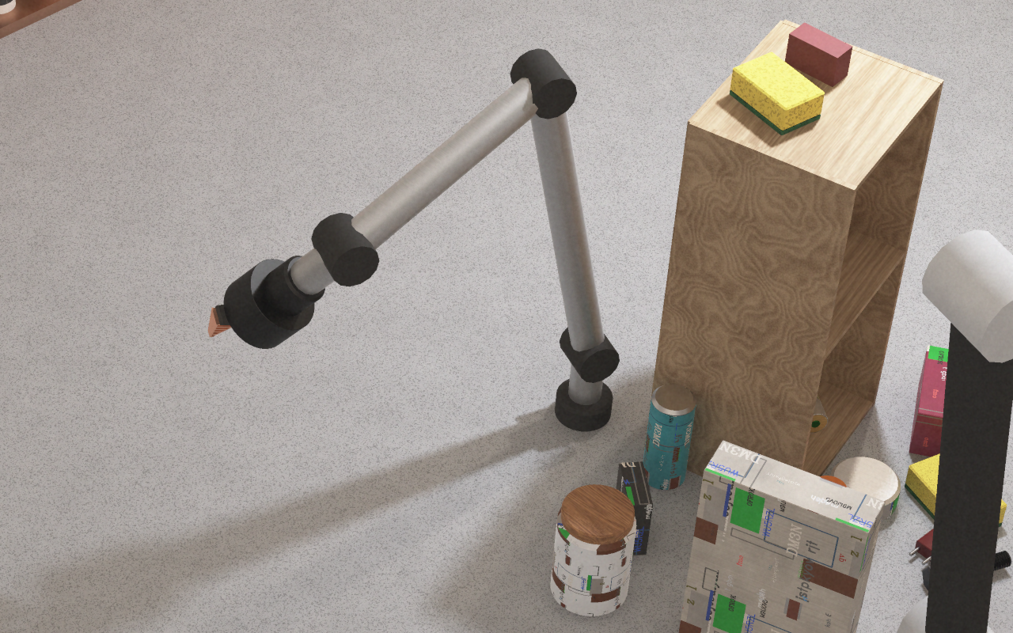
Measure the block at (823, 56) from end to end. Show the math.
Actual span ≈ 7.3 cm
Opposite edges: (788, 39), (847, 69)
Apparent span = √((847 − 788)² + (69 − 39)²) = 66 px
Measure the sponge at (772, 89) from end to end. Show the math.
Actual span ≈ 10.0 cm
Opposite edges: (741, 64), (812, 121)
Apparent span = √((812 − 741)² + (121 − 64)²) = 91 px
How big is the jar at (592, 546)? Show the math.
Actual span ≈ 15.2 cm
Opposite edges: (584, 614), (601, 485)
Apparent span = √((601 − 584)² + (614 − 485)²) = 130 px
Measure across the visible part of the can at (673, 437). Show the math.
Actual span ≈ 5.2 cm
Opposite edges: (646, 434), (690, 440)
Apparent span = √((690 − 646)² + (440 − 434)²) = 44 px
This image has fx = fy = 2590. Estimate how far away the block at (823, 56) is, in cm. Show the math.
Distance = focal length × actual span ÷ apparent span = 2590 × 7.3 ÷ 66 = 286.5 cm
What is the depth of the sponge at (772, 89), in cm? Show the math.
Distance = focal length × actual span ÷ apparent span = 2590 × 10.0 ÷ 91 = 284.6 cm
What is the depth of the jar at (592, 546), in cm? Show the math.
Distance = focal length × actual span ÷ apparent span = 2590 × 15.2 ÷ 130 = 302.8 cm
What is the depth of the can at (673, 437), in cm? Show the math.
Distance = focal length × actual span ÷ apparent span = 2590 × 5.2 ÷ 44 = 306.1 cm
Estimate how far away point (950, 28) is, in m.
3.861
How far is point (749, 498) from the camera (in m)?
2.734
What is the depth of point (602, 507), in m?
2.900
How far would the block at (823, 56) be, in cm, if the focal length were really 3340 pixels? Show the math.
Distance = focal length × actual span ÷ apparent span = 3340 × 7.3 ÷ 66 = 369.4 cm
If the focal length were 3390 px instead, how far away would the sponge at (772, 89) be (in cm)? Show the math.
Distance = focal length × actual span ÷ apparent span = 3390 × 10.0 ÷ 91 = 372.5 cm
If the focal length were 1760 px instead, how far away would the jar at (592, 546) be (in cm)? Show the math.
Distance = focal length × actual span ÷ apparent span = 1760 × 15.2 ÷ 130 = 205.8 cm
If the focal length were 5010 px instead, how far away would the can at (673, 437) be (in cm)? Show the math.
Distance = focal length × actual span ÷ apparent span = 5010 × 5.2 ÷ 44 = 592.1 cm
